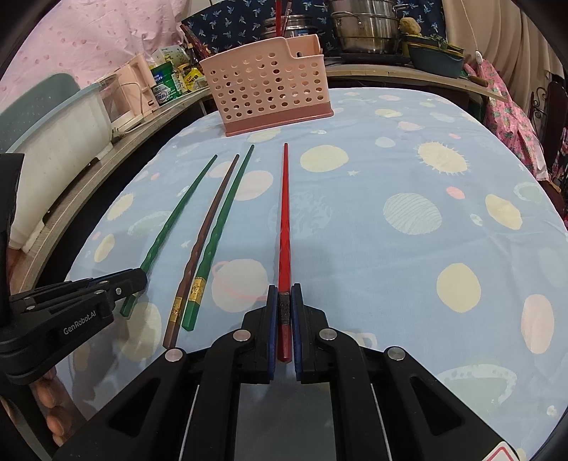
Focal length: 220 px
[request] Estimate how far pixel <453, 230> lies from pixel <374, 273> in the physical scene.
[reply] 7.7 cm.
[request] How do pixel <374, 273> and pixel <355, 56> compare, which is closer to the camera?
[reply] Pixel <374, 273>.
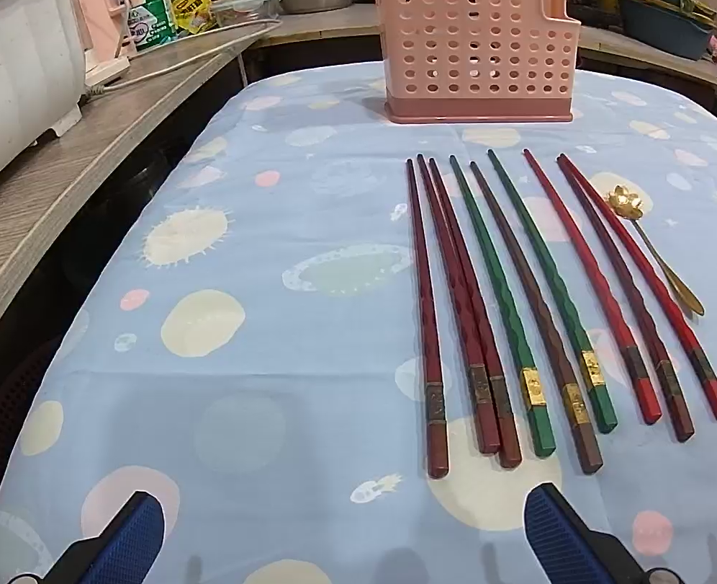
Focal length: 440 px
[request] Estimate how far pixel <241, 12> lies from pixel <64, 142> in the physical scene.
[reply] 59.4 cm.
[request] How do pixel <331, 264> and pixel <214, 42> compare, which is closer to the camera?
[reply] Pixel <331, 264>.
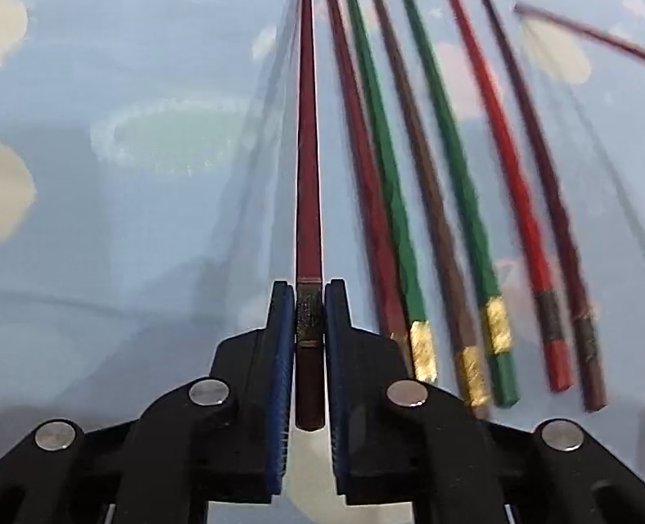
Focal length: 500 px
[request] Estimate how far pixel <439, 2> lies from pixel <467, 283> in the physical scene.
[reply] 16.4 cm.
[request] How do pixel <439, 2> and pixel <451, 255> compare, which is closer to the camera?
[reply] Pixel <451, 255>.
